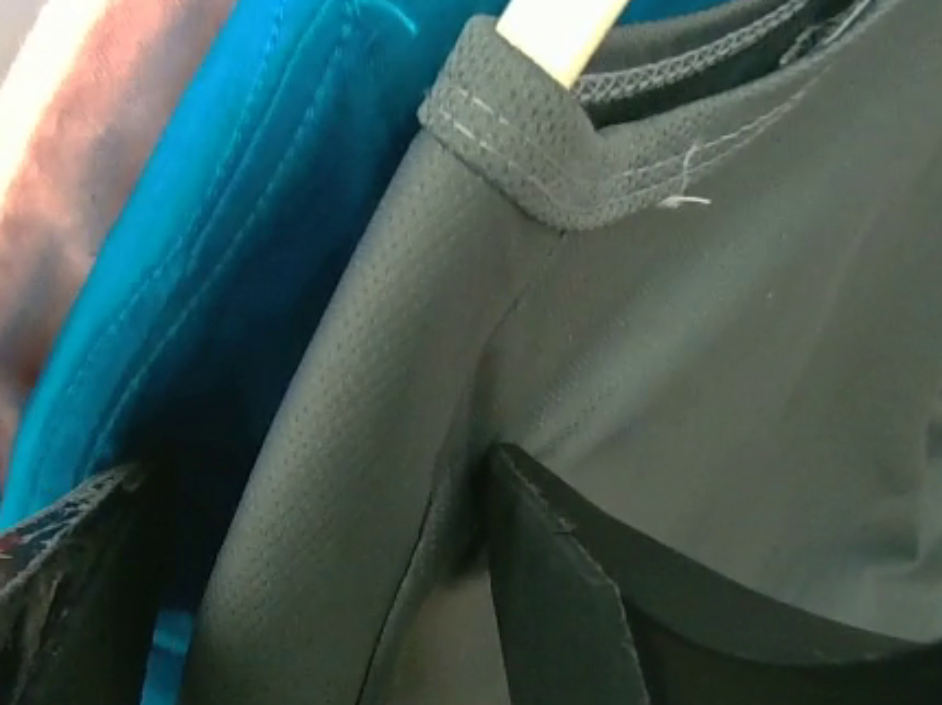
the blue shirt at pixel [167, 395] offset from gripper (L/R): Left by 2.3 centimeters
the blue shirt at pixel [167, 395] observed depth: 12.3 centimeters
